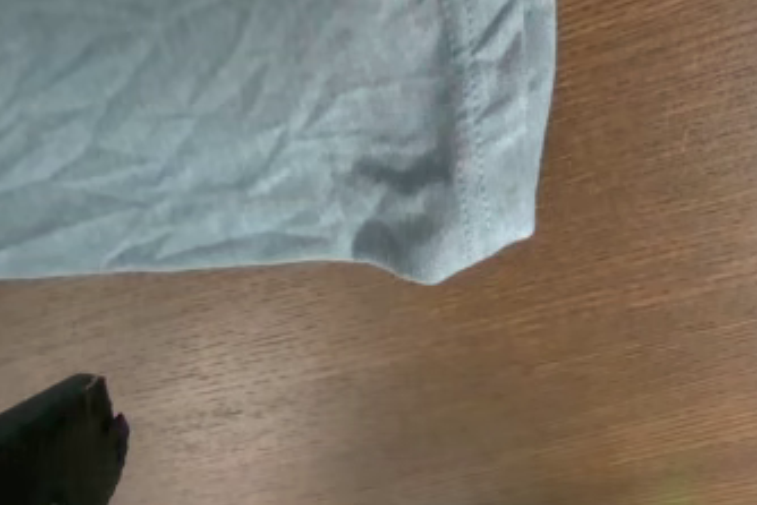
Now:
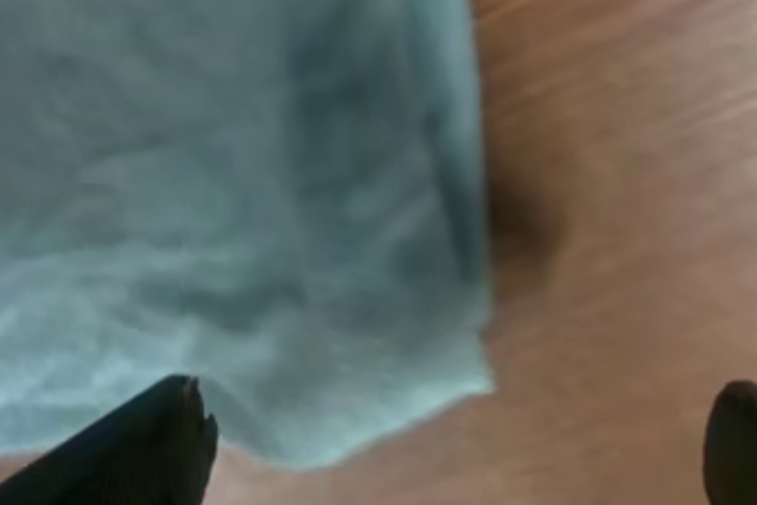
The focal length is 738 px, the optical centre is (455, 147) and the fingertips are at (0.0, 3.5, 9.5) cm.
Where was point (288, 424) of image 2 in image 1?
[422, 253]
